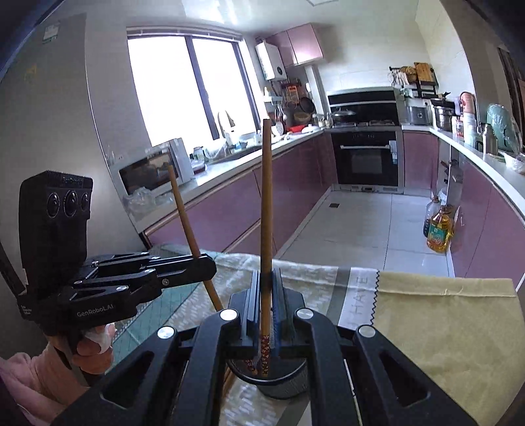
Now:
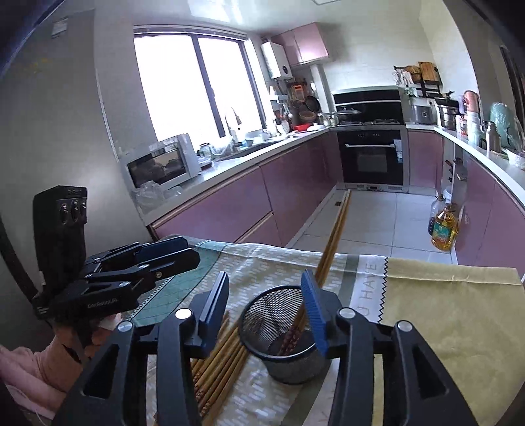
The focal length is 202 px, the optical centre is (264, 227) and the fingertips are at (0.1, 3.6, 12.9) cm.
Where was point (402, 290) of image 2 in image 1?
[393, 304]
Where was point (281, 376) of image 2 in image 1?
[268, 391]
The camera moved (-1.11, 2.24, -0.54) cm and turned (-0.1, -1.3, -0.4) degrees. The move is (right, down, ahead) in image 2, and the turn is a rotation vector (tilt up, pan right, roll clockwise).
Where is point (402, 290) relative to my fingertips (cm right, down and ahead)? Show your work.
Same point in image 1: (393, 304)
Lens distortion: too large to triangulate
Estimated depth ~ 24.4 cm
Right of the camera ~ 21.2 cm
Down from the camera ~ 9.8 cm
From the fingertips = (right, down, depth) - fingertips = (21.2, 9.8, 24.4) - (0.1, 3.6, 12.9) = (21.1, 6.2, 11.5) cm
If I closed now, would that point be between the fingertips? no
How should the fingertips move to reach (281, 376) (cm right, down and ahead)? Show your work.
Same point in image 1: (268, 391)
Lens distortion: too large to triangulate
Estimated depth ~ 18.1 cm
Right of the camera ~ 1.9 cm
Down from the camera ~ 16.8 cm
From the fingertips = (right, down, depth) - fingertips = (1.9, 16.8, 18.1) - (0.1, 3.6, 12.9) = (1.8, 13.2, 5.2) cm
If I closed now, would that point be between the fingertips? no
